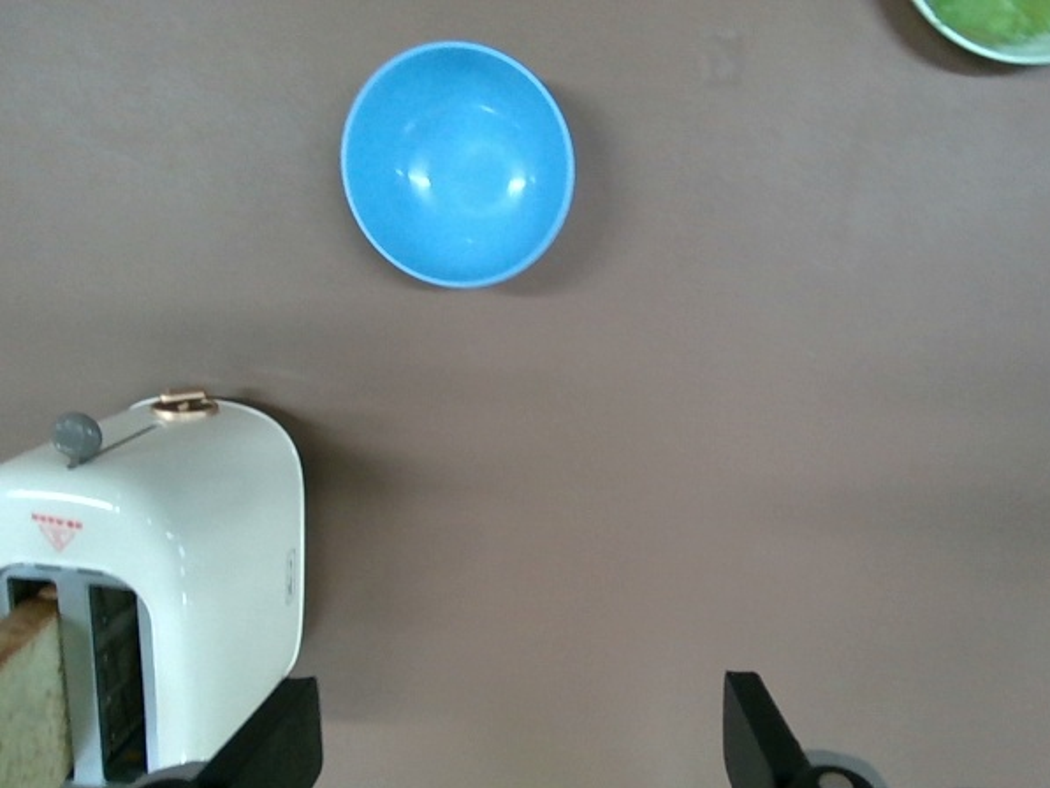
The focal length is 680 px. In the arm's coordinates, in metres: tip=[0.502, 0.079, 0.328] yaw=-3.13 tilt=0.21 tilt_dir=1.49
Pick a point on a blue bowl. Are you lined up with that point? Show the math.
Blue bowl: pixel (454, 150)
Where the gripper would land: (562, 378)
Gap right in the picture ~ -0.066 m
Gap up in the picture ~ 0.152 m
Picture right, in the arm's axes = (cos(yaw), sin(yaw)) = (cos(-3.13), sin(-3.13)) = (-1.000, -0.012)
Picture up, in the arm's axes = (-sin(yaw), cos(yaw)) = (0.012, -1.000)
Move = gap right * picture right + gap up * picture up = -0.066 * (-1.000, -0.012) + 0.152 * (0.012, -1.000) = (0.068, -0.151) m
New position = tip + move = (0.502, 0.079) + (0.068, -0.151) = (0.570, -0.072) m
Length of the move = sqrt(0.068**2 + (-0.151)**2) = 0.166 m
Lined up (within 0.02 m)? 0.166 >= 0.02, so no
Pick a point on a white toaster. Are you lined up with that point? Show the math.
White toaster: pixel (166, 535)
Where the gripper would land: (562, 378)
Gap right in the picture ~ -0.205 m
Gap up in the picture ~ -0.047 m
Picture right, in the arm's axes = (cos(yaw), sin(yaw)) = (cos(-3.13), sin(-3.13)) = (-1.000, -0.012)
Picture up, in the arm's axes = (-sin(yaw), cos(yaw)) = (0.012, -1.000)
Move = gap right * picture right + gap up * picture up = -0.205 * (-1.000, -0.012) + (-0.047) * (0.012, -1.000) = (0.204, 0.049) m
New position = tip + move = (0.502, 0.079) + (0.204, 0.049) = (0.706, 0.128) m
Length of the move = sqrt(0.204**2 + 0.049**2) = 0.210 m
Lined up (within 0.02 m)? 0.210 >= 0.02, so no
